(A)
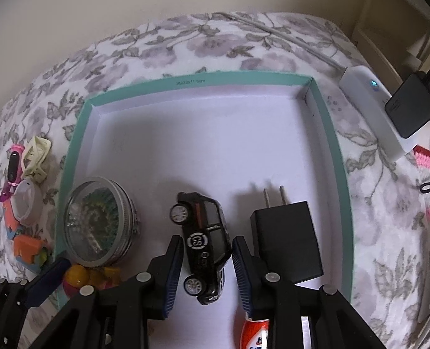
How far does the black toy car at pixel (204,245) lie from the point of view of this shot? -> 102 mm
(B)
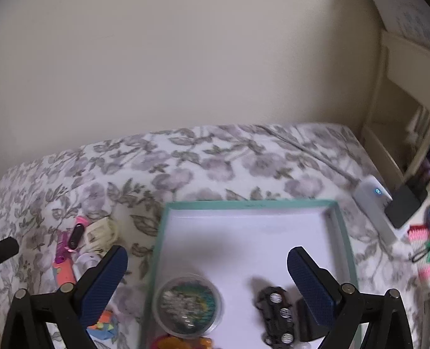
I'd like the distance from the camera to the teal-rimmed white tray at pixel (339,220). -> 209 mm
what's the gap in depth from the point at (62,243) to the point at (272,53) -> 107 mm
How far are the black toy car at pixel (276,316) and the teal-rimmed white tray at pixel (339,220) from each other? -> 146 mm
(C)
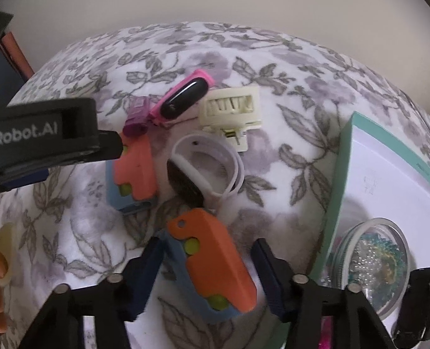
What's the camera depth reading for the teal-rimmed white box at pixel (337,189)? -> 119 mm
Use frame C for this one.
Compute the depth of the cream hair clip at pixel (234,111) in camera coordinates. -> 150 mm
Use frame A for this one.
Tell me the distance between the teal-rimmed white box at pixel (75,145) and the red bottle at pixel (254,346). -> 226 mm
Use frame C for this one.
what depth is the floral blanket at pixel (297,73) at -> 206 mm
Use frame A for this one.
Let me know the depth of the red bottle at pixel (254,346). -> 89 mm
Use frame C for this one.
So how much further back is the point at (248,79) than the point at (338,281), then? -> 123 mm
